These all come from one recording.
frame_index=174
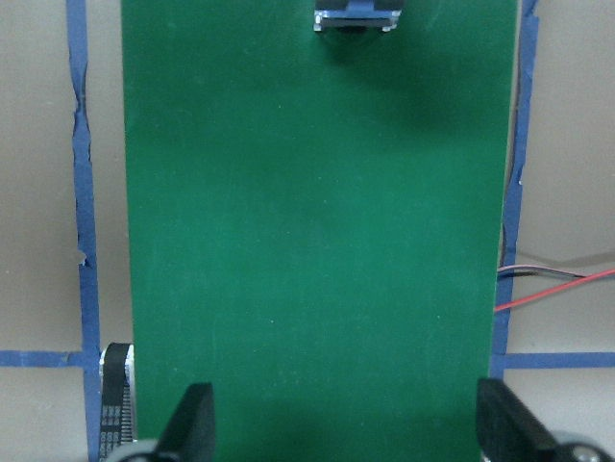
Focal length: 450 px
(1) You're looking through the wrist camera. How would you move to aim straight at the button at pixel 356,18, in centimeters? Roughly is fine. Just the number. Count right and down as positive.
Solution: 0, -13
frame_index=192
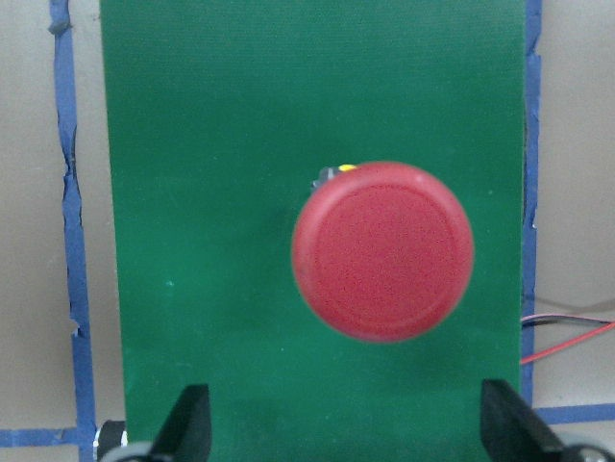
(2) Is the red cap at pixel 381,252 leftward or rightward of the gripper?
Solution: right
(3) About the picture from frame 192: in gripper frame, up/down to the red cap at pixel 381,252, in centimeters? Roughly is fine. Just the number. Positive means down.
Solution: -5
